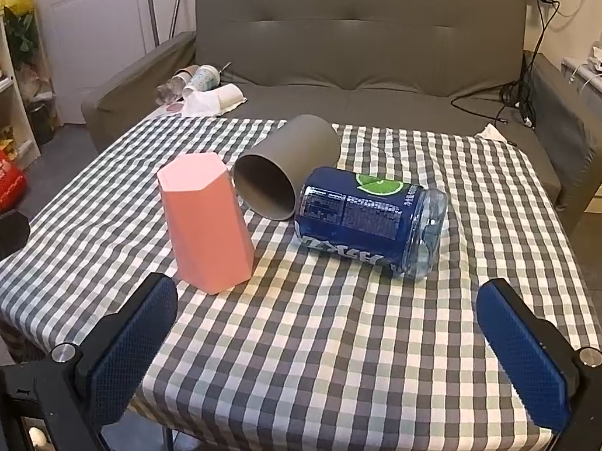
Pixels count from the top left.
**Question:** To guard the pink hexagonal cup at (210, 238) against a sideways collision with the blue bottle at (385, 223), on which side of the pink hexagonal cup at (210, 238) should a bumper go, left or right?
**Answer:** right

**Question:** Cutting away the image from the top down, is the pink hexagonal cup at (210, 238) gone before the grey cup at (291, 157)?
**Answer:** no

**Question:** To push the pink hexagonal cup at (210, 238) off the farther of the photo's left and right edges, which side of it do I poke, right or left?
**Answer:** left

